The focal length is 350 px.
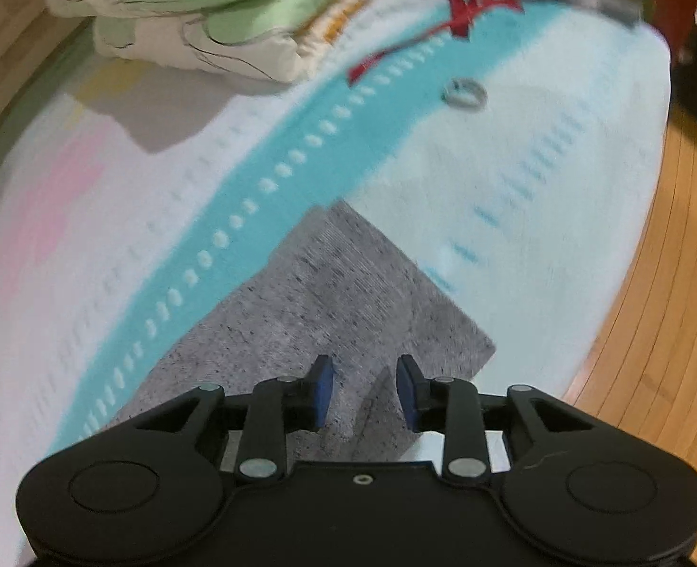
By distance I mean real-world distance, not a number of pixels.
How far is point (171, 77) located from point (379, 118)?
0.797 feet

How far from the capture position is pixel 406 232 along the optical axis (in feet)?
0.640

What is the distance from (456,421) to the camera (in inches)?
2.96

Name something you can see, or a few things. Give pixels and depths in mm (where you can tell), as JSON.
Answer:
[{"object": "small ring", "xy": [464, 94]}, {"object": "pants", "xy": [341, 313], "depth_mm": 187}, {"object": "red ribbon", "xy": [455, 13]}]

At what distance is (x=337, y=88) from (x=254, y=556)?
0.893ft

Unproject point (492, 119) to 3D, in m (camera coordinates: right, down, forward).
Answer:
(0.096, -0.112, 0.211)

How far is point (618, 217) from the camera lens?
0.176 meters

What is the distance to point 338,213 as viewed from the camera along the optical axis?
204 mm

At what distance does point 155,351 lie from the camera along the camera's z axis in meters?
0.199

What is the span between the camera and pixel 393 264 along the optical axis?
0.624ft

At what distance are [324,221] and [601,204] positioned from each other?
0.175 metres

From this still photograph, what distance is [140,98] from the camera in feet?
0.985

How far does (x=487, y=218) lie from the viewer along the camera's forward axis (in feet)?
0.624

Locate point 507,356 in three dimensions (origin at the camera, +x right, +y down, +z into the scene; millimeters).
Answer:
(81, 37, 167)

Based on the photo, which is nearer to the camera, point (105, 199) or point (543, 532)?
point (543, 532)

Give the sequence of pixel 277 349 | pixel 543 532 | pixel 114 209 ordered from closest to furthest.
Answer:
pixel 543 532 < pixel 277 349 < pixel 114 209

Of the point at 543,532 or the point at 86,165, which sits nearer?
the point at 543,532

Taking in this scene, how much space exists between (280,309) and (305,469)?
0.138 m
